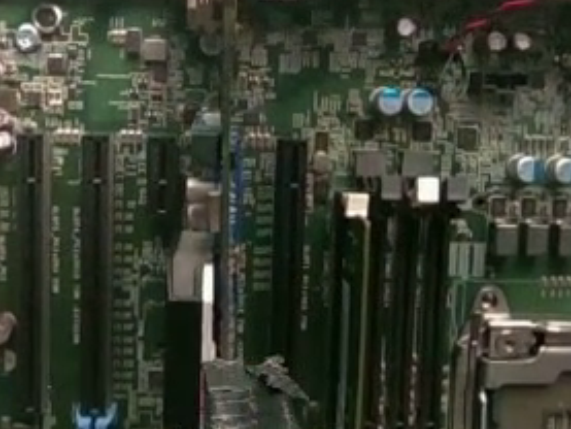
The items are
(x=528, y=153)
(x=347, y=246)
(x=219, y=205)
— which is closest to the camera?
(x=219, y=205)

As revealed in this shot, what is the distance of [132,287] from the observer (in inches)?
10.40

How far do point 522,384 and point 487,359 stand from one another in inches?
0.62

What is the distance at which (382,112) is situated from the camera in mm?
263

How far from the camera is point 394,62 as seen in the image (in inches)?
10.28

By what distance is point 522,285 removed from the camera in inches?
10.98

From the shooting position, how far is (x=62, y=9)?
24.6 centimetres

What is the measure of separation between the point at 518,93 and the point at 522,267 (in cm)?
5.7

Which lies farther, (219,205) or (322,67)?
(322,67)

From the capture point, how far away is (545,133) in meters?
0.271

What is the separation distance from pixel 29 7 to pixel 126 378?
0.124 meters

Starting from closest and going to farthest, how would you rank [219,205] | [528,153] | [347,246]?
[219,205]
[347,246]
[528,153]

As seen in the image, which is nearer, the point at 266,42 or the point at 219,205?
the point at 219,205

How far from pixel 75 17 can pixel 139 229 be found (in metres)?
0.071

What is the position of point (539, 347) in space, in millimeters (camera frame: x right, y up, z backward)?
(82, -43, -279)

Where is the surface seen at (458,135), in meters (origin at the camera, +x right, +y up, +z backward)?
(0.056, 0.026, -0.268)

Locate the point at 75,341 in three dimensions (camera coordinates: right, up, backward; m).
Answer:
(-0.069, -0.041, -0.264)

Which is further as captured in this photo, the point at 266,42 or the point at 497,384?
the point at 497,384

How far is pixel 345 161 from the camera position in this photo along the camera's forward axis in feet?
0.870

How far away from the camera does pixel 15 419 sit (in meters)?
0.267

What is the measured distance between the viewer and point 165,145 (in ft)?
0.825

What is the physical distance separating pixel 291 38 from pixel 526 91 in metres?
0.078

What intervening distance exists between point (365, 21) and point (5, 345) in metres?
0.156
